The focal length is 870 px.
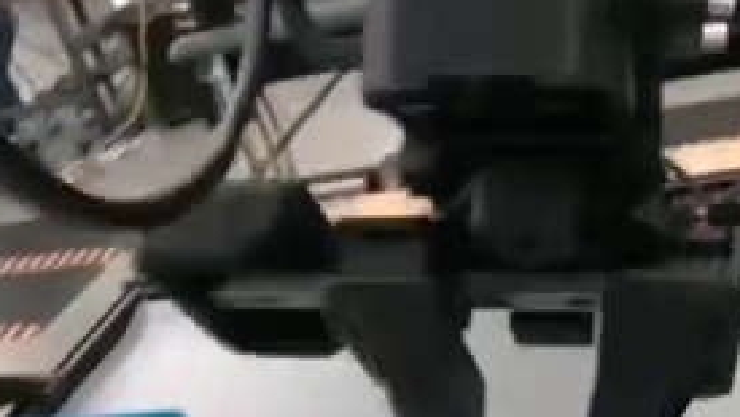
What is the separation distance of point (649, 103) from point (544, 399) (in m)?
0.33

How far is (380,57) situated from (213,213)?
6.4 cm

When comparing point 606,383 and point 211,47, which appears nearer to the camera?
point 606,383

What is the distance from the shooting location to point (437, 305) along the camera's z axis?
18.6cm

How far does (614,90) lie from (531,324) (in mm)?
77

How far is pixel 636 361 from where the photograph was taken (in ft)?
0.56

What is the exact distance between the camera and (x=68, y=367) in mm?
638

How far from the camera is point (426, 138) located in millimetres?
193

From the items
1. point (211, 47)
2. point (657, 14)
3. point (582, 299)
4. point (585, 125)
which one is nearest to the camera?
point (657, 14)

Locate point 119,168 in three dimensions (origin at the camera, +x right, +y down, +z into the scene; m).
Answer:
(-1.090, -0.166, 4.125)

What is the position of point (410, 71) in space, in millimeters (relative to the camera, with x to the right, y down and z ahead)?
(8, -24, 159)

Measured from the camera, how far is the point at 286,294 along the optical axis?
209 mm

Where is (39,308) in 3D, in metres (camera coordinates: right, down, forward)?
(-1.066, 0.335, 3.010)

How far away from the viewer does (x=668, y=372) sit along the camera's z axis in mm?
168

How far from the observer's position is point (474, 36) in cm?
15.5

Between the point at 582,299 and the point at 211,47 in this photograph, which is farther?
the point at 211,47

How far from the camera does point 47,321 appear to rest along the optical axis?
9.526 ft

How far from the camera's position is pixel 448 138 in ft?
0.63

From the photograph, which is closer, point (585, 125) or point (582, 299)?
point (585, 125)

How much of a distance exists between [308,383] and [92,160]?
3954 millimetres

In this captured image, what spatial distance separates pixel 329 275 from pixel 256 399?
37.2 cm

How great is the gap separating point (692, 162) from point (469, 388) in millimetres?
523

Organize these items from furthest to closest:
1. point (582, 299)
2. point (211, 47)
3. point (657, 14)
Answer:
point (211, 47)
point (582, 299)
point (657, 14)
